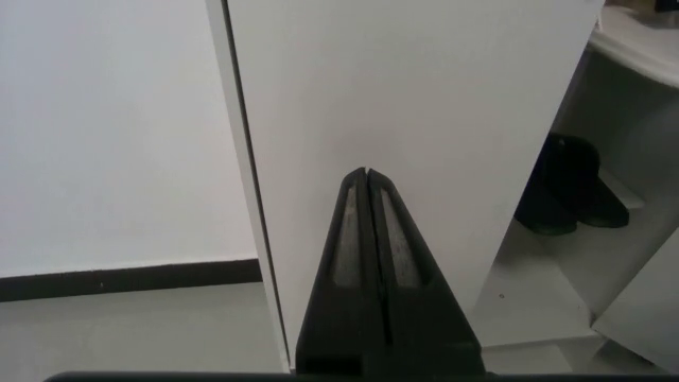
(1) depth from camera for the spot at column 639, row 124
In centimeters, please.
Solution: 43.7 cm
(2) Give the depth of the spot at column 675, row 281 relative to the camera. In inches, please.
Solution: 15.8 in
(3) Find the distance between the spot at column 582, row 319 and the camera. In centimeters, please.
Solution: 52.9 cm
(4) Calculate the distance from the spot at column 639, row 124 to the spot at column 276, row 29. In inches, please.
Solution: 19.1 in
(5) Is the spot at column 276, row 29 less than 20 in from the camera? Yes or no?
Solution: yes
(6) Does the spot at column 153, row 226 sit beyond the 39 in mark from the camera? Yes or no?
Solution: no
